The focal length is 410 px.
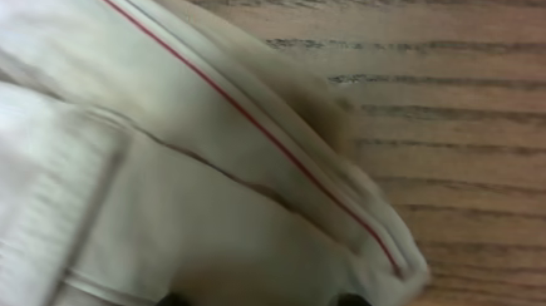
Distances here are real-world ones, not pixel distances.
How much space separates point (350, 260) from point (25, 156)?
0.094m

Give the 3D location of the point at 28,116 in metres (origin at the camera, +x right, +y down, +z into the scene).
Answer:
(-0.067, -0.010, 0.110)

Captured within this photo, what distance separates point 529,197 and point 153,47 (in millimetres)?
112

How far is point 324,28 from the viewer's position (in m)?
0.112

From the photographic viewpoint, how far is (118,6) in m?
0.110

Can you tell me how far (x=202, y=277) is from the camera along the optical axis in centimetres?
11.1

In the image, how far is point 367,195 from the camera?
11.2 cm

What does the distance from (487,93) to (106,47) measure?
10.5 cm

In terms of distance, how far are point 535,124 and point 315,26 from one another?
0.066 metres

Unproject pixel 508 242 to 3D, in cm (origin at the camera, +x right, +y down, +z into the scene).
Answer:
(6.7, 2.5, 11.5)

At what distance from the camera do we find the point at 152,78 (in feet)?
0.364

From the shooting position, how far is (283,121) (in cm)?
11.1

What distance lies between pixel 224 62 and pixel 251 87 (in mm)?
10

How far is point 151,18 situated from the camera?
110 mm

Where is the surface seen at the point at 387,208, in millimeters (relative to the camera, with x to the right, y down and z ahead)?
(31, 15, 112)

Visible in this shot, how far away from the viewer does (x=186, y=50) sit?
0.362 ft

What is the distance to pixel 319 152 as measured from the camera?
11.1cm
